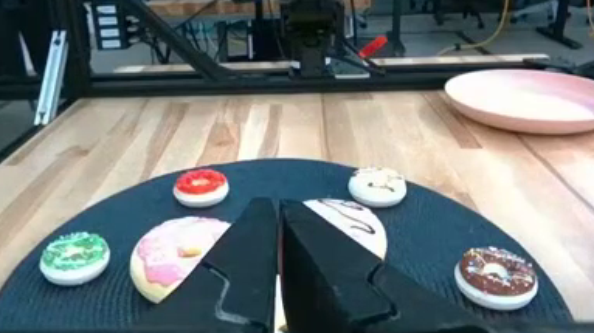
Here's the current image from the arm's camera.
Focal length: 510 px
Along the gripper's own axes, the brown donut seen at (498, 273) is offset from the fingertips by 0.159 meters right, 0.139 meters down and 0.177 meters forward.
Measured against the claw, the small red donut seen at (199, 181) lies left.
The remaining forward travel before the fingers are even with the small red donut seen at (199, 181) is 0.326 meters.
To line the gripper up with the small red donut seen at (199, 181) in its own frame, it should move 0.044 meters left and 0.144 meters down.
